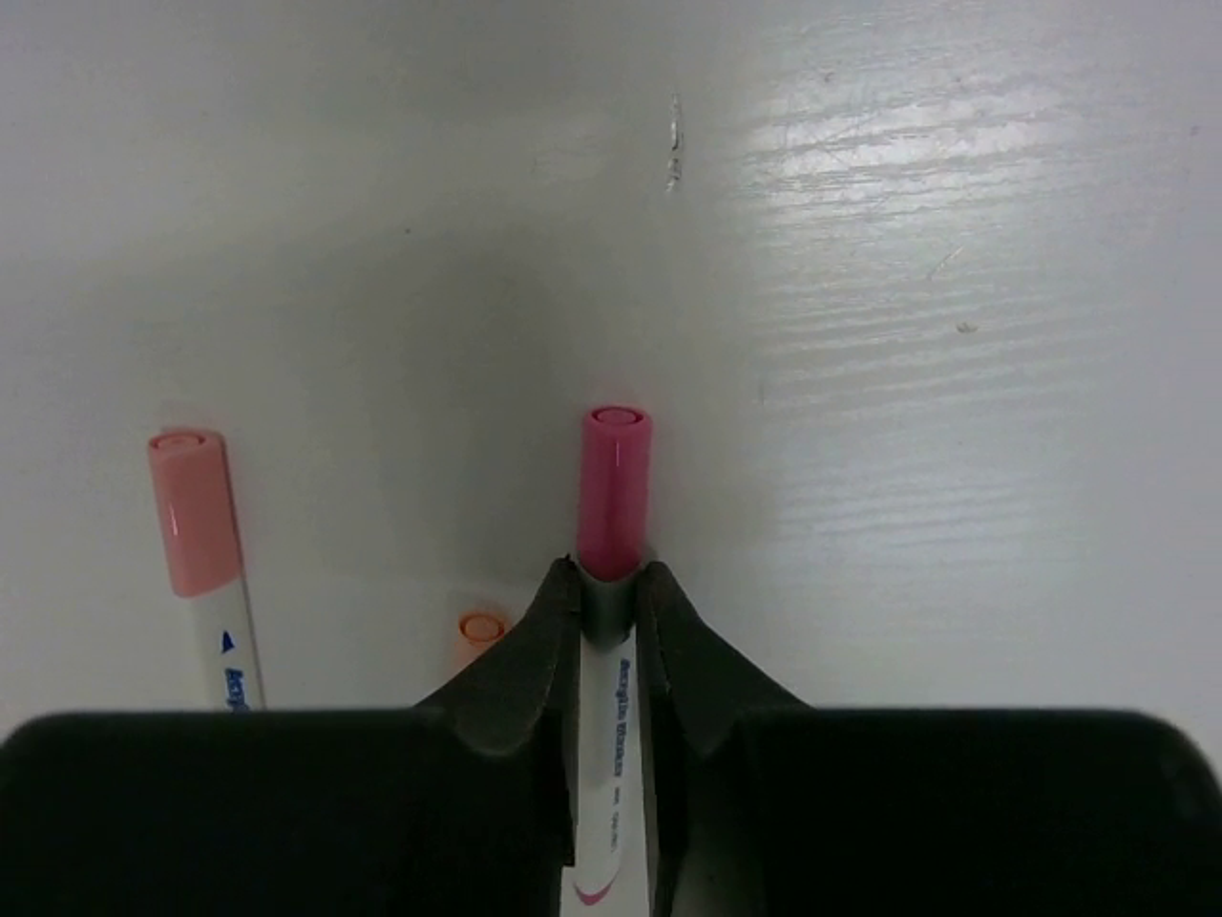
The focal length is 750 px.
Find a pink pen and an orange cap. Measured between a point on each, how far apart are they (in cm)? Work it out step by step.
Pink pen: at (617, 434), depth ≈ 12.9 cm
Orange cap: at (193, 495), depth ≈ 14.1 cm
Difference in the image plane ≈ 8.1 cm
Depth difference = 14.1 - 12.9 = 1.2 cm
Distance = √(difference in the image plane² + depth difference²) = √(8.1² + 1.2²) = 8.2 cm
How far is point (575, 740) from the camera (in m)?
0.107
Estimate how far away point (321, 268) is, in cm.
12.7
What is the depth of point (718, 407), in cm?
13.5
